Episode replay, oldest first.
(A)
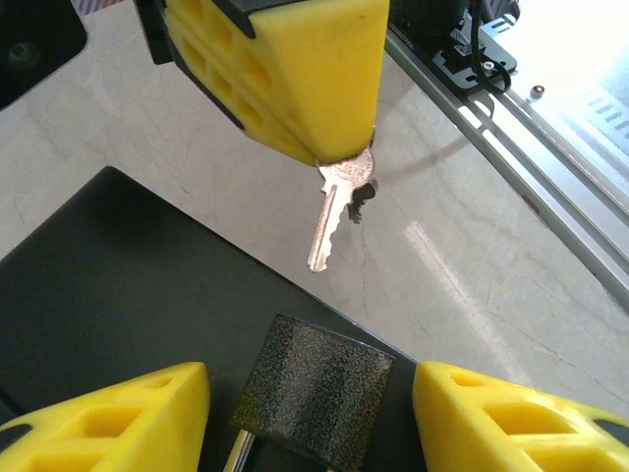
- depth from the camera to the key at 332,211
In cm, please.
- About 9.8 cm
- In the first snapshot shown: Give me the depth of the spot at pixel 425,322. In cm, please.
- About 27.8 cm
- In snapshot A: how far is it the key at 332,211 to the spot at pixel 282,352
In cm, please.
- About 3.7 cm
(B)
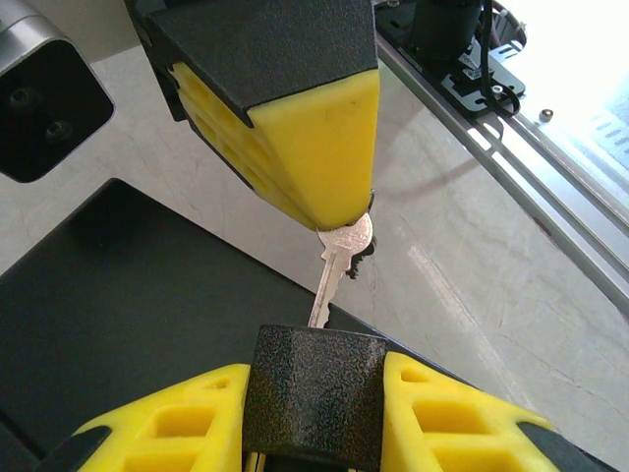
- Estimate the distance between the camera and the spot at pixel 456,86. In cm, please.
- About 38.1 cm
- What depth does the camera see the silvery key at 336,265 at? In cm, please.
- About 10.6 cm
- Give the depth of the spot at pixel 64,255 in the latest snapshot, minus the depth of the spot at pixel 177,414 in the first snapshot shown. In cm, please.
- 5.0 cm
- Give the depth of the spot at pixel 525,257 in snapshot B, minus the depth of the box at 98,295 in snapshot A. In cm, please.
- 18.1 cm
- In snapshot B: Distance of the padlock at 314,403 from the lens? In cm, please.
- About 7.8 cm
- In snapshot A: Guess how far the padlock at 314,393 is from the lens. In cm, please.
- About 8.9 cm
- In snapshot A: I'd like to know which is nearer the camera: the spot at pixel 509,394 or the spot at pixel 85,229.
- The spot at pixel 509,394
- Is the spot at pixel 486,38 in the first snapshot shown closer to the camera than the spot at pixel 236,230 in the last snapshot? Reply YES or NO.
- NO
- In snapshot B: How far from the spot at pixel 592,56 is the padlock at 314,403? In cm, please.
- About 49.4 cm
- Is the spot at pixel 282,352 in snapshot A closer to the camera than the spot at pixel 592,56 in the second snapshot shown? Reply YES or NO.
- YES
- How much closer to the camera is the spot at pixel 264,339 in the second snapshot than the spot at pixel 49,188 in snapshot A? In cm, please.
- 26.8 cm
